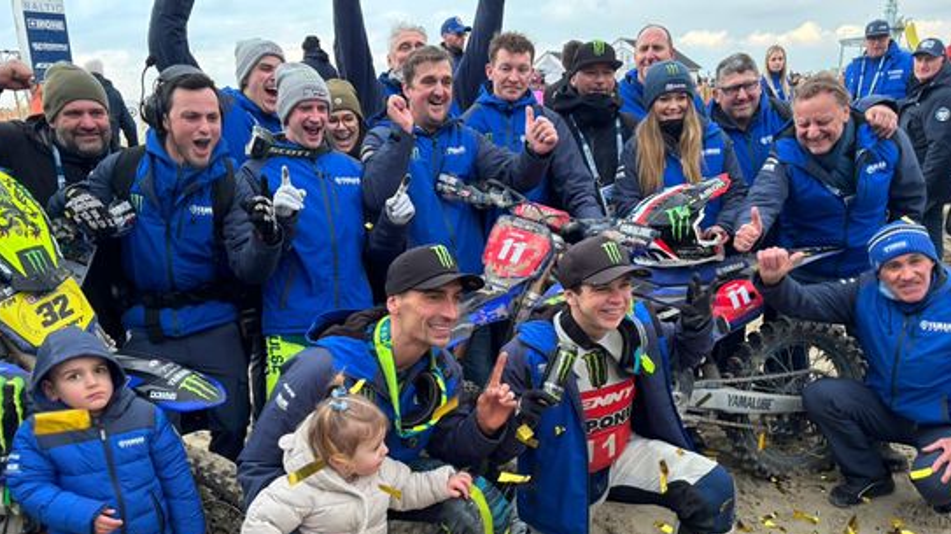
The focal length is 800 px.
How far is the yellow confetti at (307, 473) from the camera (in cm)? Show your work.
Opposite edges: (288, 481), (324, 463)
True size ≈ 13.6 cm
Size in pixels = √((324 − 288)² + (481 − 463)²) = 40 px
Distance from the camera = focal length × true size ÷ size in pixels = 800 × 13.6 ÷ 40 = 272.0 cm
